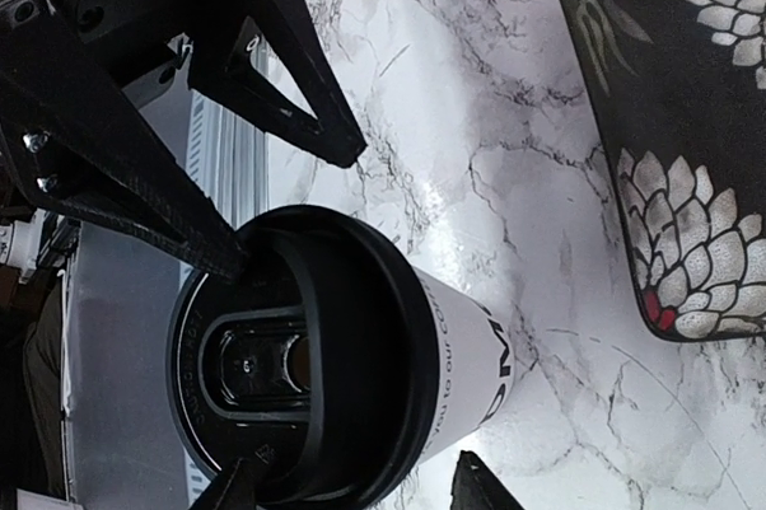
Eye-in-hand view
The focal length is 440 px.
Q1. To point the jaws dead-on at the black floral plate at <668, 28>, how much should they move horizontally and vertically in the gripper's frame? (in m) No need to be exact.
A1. 0.15 metres right and 0.12 metres up

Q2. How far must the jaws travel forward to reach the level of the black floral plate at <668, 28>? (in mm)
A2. roughly 116 millimetres

